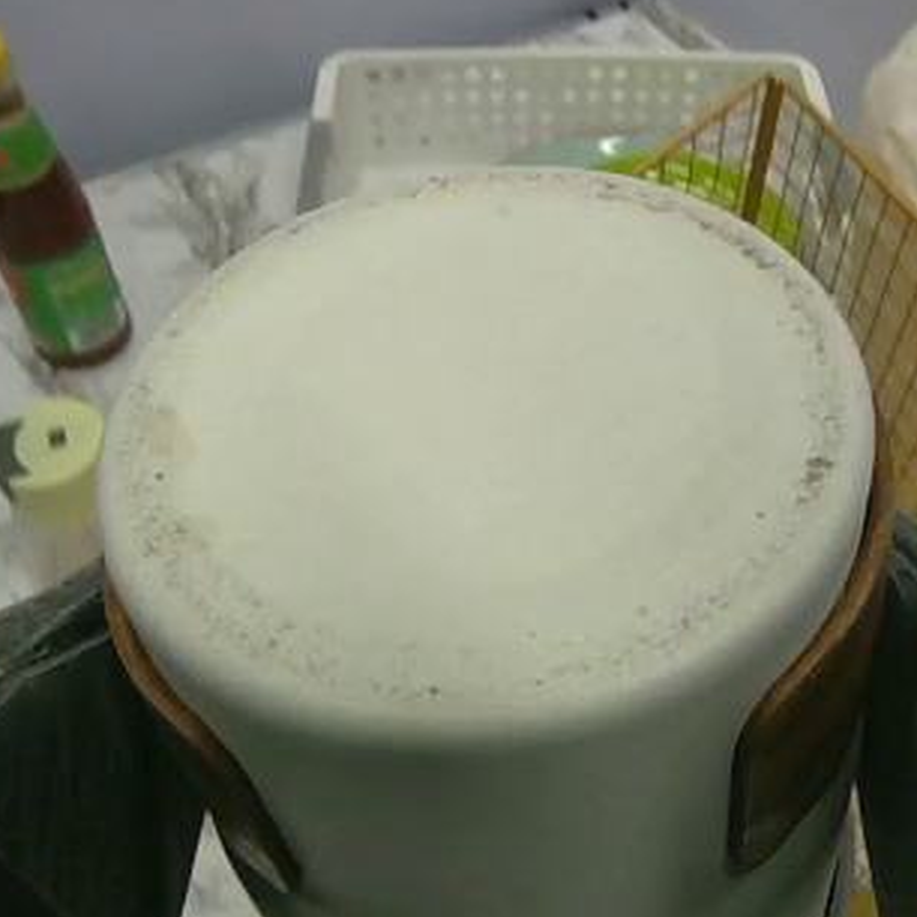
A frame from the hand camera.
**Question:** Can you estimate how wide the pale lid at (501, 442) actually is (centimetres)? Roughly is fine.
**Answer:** ~6 cm

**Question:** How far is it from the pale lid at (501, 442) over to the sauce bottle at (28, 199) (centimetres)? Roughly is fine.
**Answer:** ~54 cm

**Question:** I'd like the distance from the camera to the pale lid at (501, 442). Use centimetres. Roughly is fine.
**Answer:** ~9 cm

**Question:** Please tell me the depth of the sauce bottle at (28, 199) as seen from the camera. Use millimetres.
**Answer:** ~554 mm

